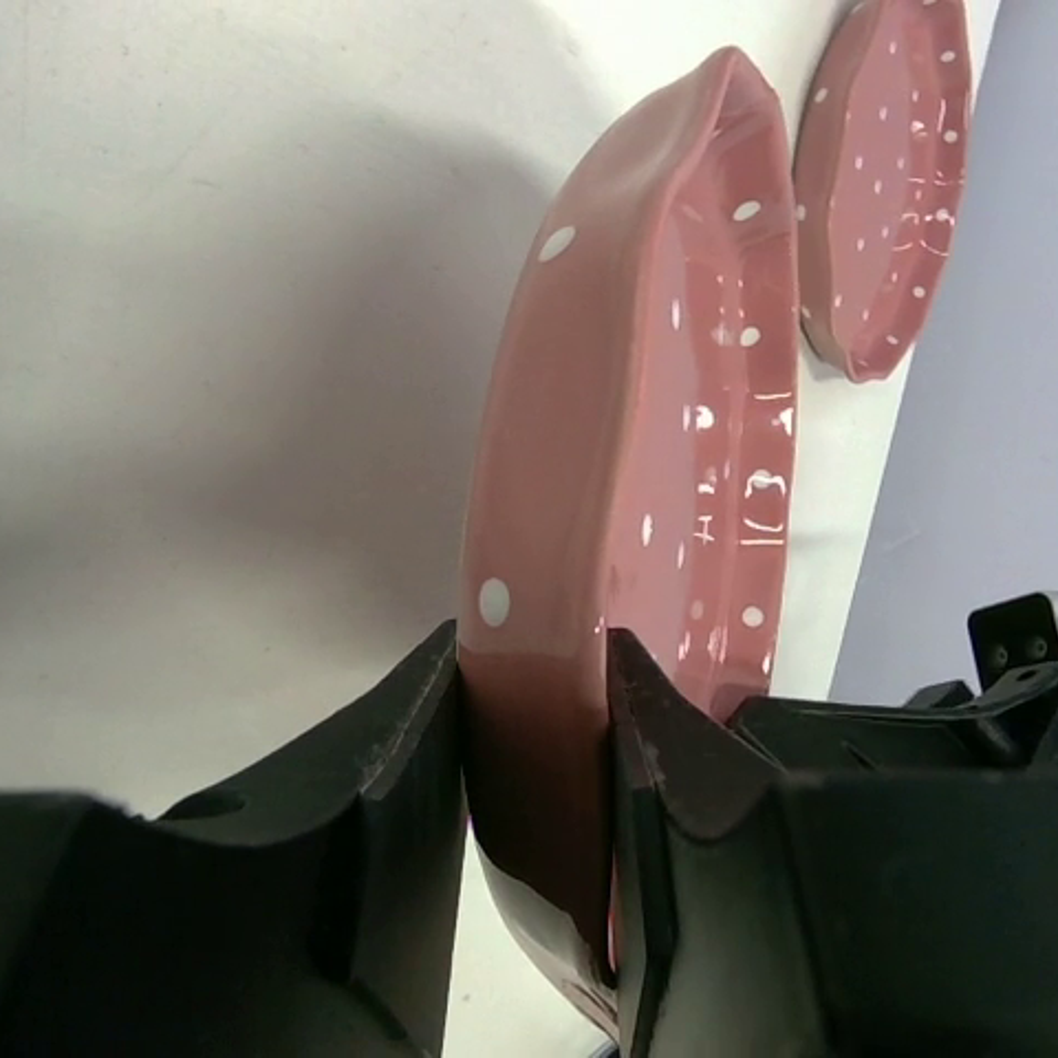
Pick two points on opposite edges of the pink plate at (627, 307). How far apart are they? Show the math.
Real size ≈ 14.9 cm
Edges: (583, 1006), (666, 89)
Apparent size = √((666 - 583)² + (1006 - 89)²) = 921 px
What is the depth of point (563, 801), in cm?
11.3
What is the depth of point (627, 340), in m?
0.12
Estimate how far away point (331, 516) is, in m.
0.22
